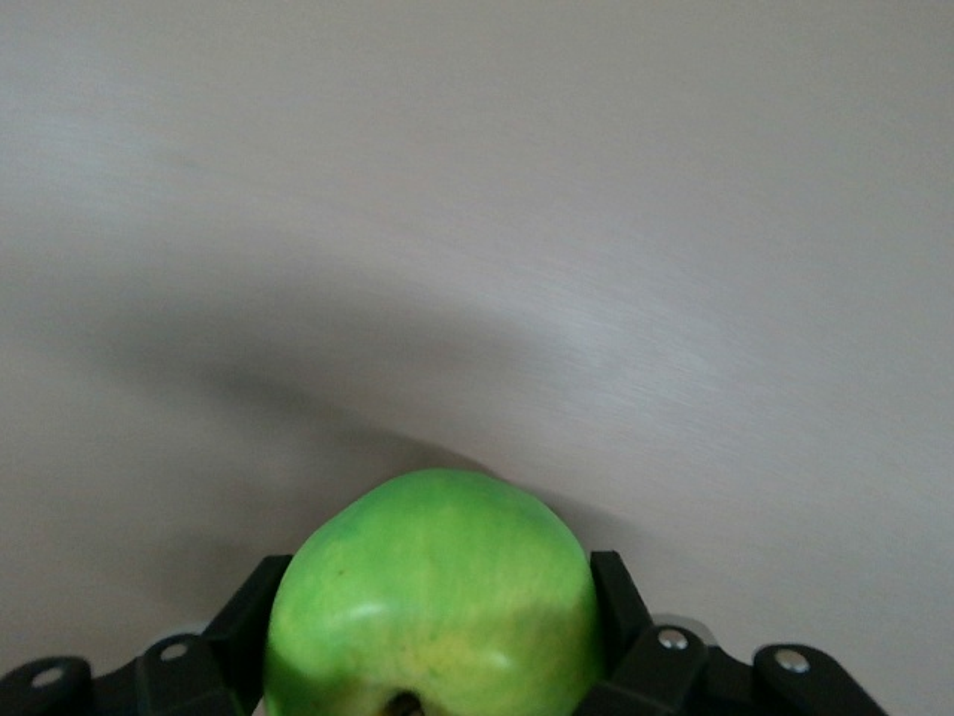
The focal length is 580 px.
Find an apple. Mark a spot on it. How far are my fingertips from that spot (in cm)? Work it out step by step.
Where the fingertips would meet: at (442, 570), depth ~ 16.4 cm
Apple: at (438, 600), depth ~ 11.1 cm
Forward = object depth - fingertip depth = 11.1 - 16.4 = -5.3 cm
Right of the fingertips ~ 0.3 cm
Down from the fingertips ~ -1.4 cm
Straight-line distance = sqrt(forward**2 + right**2 + down**2) = sqrt((-5.3)**2 + 0.3**2 + (-1.4)**2) = 5.5 cm
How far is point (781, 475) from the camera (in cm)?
18.2
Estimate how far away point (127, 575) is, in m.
0.182
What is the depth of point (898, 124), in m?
0.179
